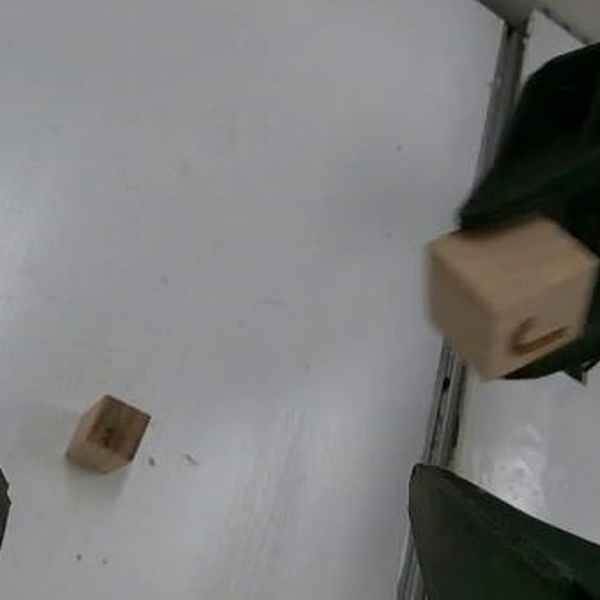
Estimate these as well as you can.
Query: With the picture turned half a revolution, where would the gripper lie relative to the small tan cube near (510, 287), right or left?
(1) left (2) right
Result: 2
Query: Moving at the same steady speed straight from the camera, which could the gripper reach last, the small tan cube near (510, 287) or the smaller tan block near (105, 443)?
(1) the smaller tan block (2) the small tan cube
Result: 1
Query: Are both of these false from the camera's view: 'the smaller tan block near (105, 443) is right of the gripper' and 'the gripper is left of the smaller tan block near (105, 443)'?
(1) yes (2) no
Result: 1
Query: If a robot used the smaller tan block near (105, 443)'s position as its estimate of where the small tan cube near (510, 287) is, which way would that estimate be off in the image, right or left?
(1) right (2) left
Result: 2
